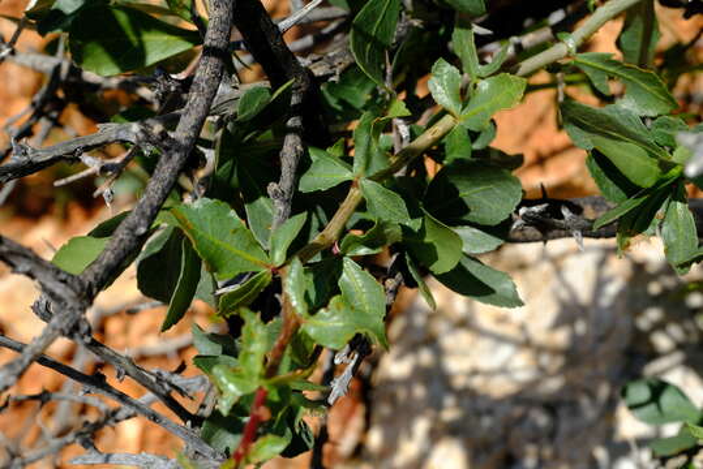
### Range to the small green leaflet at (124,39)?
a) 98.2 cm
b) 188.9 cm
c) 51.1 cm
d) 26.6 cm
d

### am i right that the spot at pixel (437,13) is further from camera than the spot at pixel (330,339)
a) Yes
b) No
a

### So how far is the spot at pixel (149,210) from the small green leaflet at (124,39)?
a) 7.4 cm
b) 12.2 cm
a

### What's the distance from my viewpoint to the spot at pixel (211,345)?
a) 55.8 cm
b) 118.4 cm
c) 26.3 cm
c

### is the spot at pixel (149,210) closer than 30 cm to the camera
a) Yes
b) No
a

